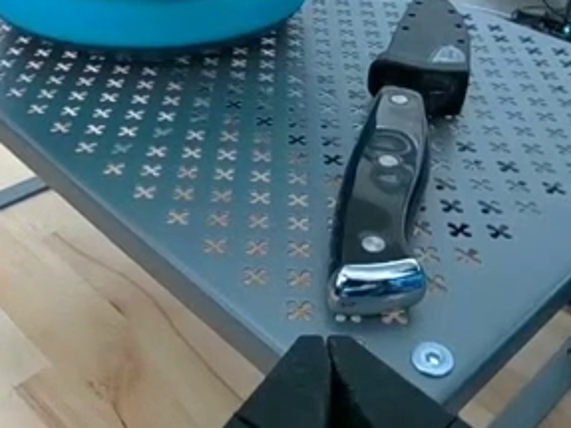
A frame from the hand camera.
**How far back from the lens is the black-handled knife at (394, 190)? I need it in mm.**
175 mm.

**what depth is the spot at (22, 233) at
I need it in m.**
0.378 m.

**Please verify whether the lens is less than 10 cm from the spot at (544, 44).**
Nope.

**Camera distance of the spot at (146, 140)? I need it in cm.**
21.3 cm.

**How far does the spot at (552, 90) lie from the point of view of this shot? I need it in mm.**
253 mm.

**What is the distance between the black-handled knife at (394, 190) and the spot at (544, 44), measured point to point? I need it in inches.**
6.1 in.

